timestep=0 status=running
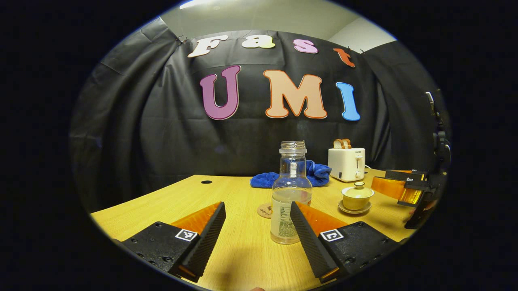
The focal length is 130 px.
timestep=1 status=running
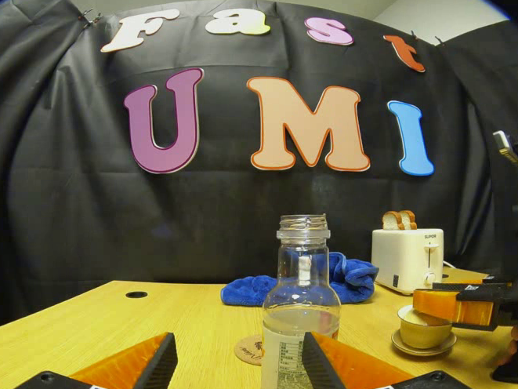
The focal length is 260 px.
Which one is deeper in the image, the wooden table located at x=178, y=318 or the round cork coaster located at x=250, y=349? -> the wooden table
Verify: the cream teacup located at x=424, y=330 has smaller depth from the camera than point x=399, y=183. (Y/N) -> Y
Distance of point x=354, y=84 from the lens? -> 70.4 centimetres
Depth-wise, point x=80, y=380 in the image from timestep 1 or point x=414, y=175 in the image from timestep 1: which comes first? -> point x=80, y=380 in the image from timestep 1
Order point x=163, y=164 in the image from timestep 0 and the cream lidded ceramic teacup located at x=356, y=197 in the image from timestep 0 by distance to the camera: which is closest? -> the cream lidded ceramic teacup located at x=356, y=197 in the image from timestep 0
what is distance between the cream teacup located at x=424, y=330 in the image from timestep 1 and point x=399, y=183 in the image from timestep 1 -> 58.5 centimetres
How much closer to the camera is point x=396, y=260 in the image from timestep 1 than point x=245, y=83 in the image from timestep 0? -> 11.5 centimetres
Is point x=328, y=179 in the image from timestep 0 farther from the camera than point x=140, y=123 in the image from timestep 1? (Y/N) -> N
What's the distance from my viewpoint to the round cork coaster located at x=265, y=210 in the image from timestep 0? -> 30.1 centimetres
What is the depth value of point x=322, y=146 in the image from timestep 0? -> 63.6 centimetres
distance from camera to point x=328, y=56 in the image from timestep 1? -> 71.2 centimetres
